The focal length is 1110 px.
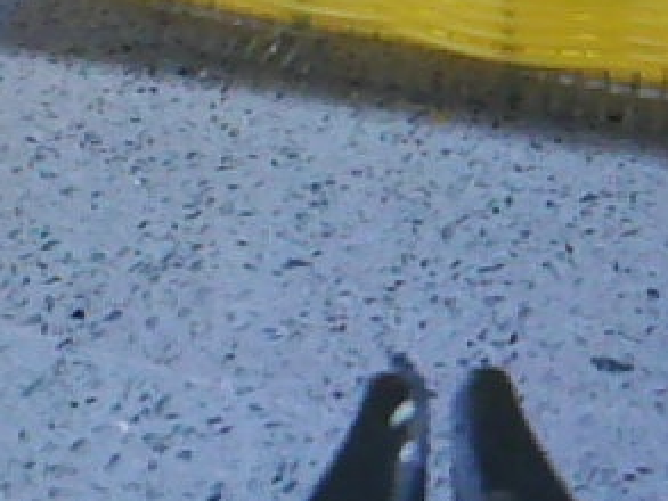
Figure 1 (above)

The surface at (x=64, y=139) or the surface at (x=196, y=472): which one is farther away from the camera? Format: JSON {"result": "surface at (x=64, y=139)"}
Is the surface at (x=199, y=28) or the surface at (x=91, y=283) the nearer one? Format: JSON {"result": "surface at (x=91, y=283)"}
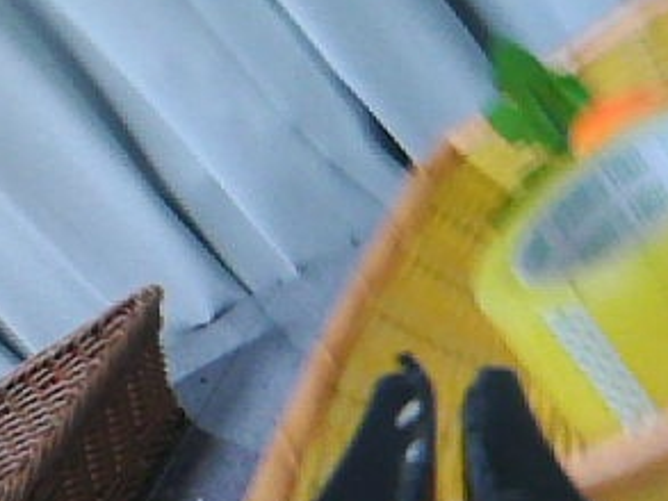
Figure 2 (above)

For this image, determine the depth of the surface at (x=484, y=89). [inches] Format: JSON {"result_in": 26.2}
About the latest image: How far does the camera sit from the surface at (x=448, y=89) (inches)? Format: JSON {"result_in": 26.3}
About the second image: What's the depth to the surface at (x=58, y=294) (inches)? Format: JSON {"result_in": 32.5}
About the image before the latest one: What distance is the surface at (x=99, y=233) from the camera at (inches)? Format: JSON {"result_in": 8.0}
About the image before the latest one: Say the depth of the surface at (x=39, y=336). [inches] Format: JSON {"result_in": 7.3}
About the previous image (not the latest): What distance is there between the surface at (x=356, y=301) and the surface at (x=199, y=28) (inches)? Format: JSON {"result_in": 3.6}
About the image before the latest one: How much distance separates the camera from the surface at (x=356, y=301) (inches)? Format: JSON {"result_in": 7.4}
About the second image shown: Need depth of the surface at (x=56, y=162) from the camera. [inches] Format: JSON {"result_in": 30.4}
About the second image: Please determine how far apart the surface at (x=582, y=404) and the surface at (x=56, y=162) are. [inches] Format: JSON {"result_in": 20.6}
